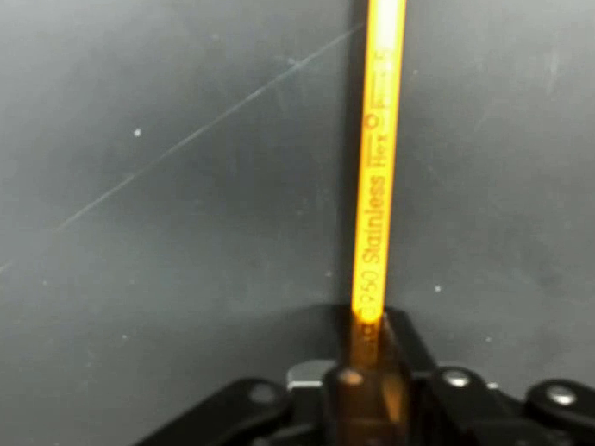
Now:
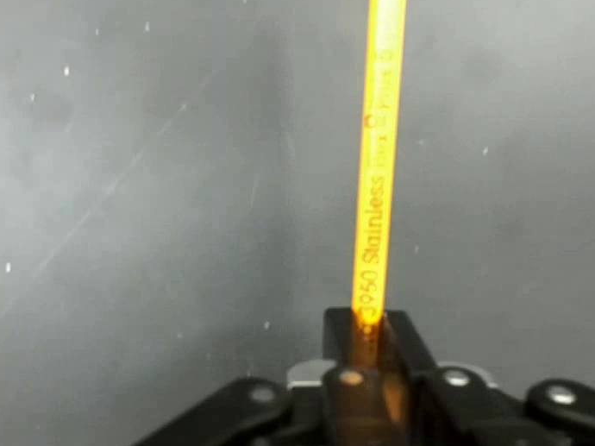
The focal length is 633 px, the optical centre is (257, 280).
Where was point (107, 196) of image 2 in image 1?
[293, 71]
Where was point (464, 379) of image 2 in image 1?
on the gripper
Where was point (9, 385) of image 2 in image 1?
[102, 280]
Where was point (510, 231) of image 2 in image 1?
out of view
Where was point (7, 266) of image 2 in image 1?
[136, 130]
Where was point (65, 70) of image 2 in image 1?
out of view
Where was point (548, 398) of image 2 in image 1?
on the gripper
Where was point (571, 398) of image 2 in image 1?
on the gripper
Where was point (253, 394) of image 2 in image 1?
on the gripper
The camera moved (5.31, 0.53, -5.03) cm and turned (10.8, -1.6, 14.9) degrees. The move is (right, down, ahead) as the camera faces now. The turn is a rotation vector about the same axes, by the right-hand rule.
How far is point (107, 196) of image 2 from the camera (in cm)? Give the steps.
Same point in image 1: (293, 71)
Lens distortion: small
Without the rotation = (293, 71) rotated by (-10.8, 1.6, -14.9) degrees = (271, 191)
Disparity in x = 271 - 107 = 164 px
Pixels from centre = 271 - 257 = 14 px
Depth = (focal length * move right - pixels from centre * move ahead) / disparity = (633 * 5.31 - 14 * (-5.03)) / 164 = (3361.23 - (-70.42)) / 164 = 3431.65 / 164 = 20.9 cm
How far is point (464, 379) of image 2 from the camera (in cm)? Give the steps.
Same point in image 1: it moves with the camera, so can't triangulate
Depth by eye ≈ 12.8 cm
